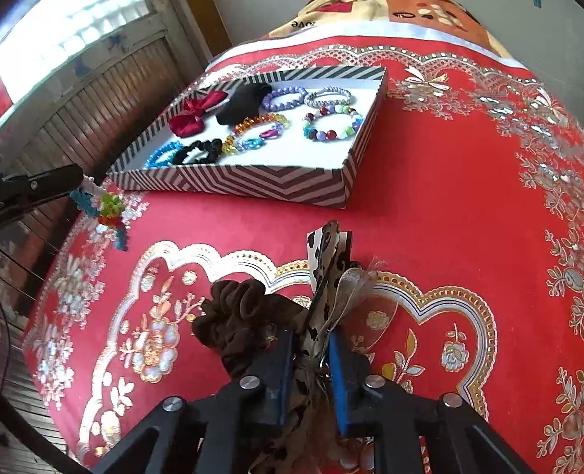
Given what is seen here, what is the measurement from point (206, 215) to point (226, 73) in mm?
417

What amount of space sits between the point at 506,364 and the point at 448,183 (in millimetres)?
138

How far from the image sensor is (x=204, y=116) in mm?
364

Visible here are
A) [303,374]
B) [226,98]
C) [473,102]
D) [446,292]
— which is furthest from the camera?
[226,98]

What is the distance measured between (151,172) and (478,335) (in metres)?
0.303

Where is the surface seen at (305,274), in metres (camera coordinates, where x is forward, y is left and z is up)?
(0.154, -0.008, -0.023)

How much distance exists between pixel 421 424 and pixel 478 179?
19.2 centimetres

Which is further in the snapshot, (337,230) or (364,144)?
(364,144)

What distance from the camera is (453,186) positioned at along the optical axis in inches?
6.54

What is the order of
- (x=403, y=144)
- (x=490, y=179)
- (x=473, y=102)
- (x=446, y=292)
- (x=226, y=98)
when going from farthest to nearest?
1. (x=226, y=98)
2. (x=473, y=102)
3. (x=403, y=144)
4. (x=490, y=179)
5. (x=446, y=292)

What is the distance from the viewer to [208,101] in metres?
0.352

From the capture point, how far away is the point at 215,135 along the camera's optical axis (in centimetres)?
30.4

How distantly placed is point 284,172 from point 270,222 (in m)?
0.041

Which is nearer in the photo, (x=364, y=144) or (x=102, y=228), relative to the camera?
(x=364, y=144)

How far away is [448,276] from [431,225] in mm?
39

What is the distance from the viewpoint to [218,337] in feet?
0.408

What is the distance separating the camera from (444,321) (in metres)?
0.114

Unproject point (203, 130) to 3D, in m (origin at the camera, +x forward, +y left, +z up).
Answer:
(0.328, 0.127, 0.156)

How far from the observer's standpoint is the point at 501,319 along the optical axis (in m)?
0.103

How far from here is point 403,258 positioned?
0.143 meters

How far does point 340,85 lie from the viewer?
29.9 centimetres

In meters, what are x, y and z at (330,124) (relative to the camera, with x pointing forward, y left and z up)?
(0.248, -0.039, 0.121)
